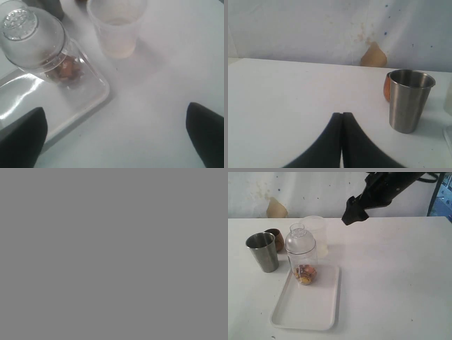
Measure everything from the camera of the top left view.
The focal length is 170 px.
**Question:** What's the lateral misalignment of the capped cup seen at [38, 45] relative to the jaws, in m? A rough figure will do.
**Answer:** 0.09 m left.

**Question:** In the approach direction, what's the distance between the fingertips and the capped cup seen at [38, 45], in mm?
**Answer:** Around 119 mm.

